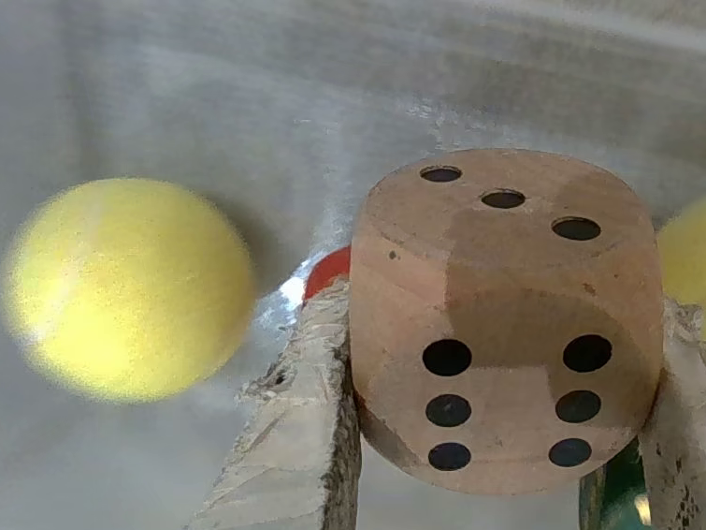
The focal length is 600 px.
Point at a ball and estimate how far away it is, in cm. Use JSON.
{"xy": [128, 287], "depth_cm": 15.5}
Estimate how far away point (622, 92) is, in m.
0.162
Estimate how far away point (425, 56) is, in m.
0.170
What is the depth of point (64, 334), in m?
0.161
